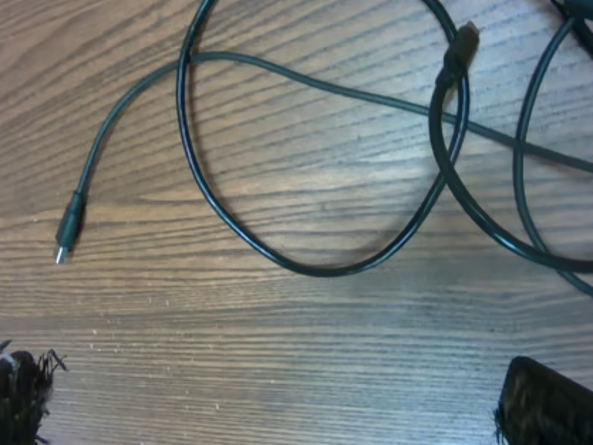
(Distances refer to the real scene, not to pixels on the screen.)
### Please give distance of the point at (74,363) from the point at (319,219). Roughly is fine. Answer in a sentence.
Going straight from the point at (74,363) to the point at (319,219) covers 21 cm.

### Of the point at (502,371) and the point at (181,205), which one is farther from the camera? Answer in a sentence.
Looking at the point at (181,205) and the point at (502,371), the one further back is the point at (181,205).

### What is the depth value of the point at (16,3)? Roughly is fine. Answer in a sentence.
Measured from the camera, the point at (16,3) is 29 cm away.

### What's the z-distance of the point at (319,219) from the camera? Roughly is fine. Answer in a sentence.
By my estimate, the point at (319,219) is 24 cm from the camera.

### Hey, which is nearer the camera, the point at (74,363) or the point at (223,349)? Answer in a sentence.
When the point at (74,363) and the point at (223,349) are compared by distance to the camera, the closer is the point at (223,349).

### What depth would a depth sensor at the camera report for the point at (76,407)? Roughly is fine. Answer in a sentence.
The z-distance from the camera to the point at (76,407) is 32 cm.

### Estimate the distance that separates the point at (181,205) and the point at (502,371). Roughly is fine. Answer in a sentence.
Taking depth into account, the point at (181,205) and the point at (502,371) are 19 cm apart.

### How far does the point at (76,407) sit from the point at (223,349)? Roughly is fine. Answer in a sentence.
The Euclidean distance from the point at (223,349) to the point at (76,407) measures 13 cm.

